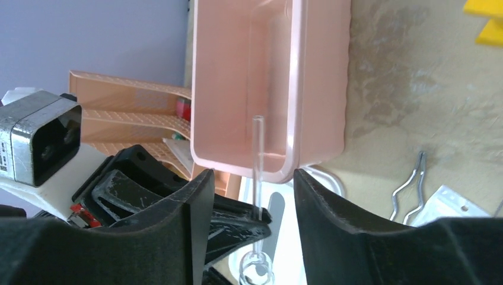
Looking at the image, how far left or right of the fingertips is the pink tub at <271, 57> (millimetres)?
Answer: Right: 29 mm
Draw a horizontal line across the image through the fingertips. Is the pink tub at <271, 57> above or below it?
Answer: Above
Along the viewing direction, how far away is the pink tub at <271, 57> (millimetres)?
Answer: 474 mm
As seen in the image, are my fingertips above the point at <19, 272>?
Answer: Yes
